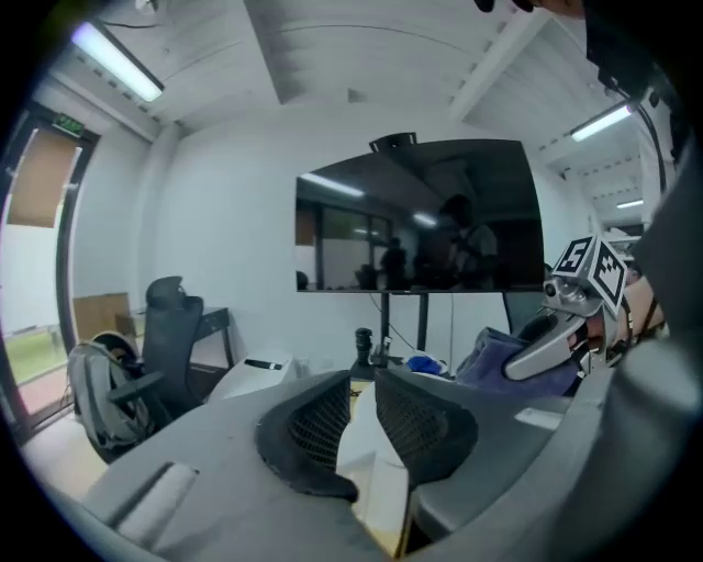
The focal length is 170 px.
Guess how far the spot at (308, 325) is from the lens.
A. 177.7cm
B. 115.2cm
B. 115.2cm
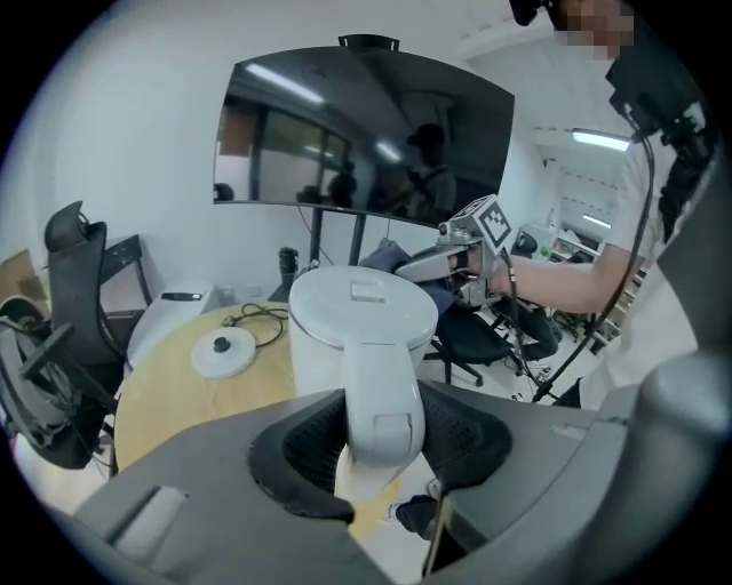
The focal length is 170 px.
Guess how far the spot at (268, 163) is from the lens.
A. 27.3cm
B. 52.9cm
B. 52.9cm
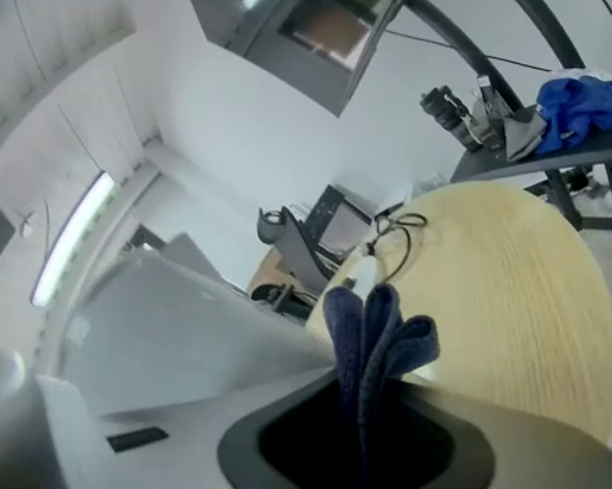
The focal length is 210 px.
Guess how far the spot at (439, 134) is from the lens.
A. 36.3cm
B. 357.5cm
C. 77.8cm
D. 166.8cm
C. 77.8cm
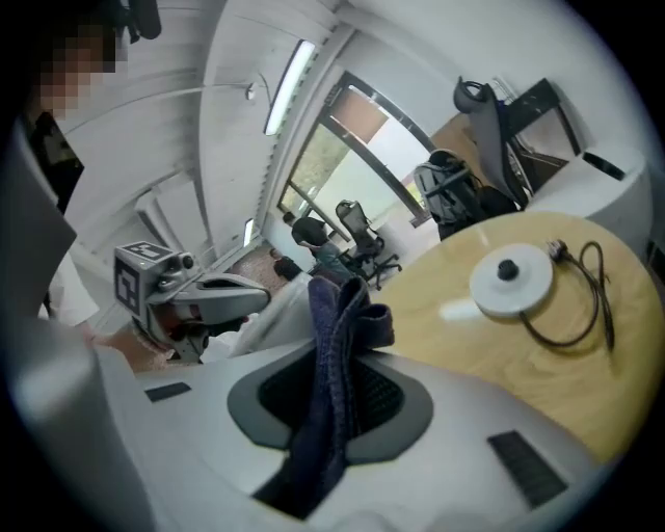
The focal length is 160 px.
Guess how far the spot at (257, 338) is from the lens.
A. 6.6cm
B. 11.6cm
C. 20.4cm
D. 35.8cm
B. 11.6cm
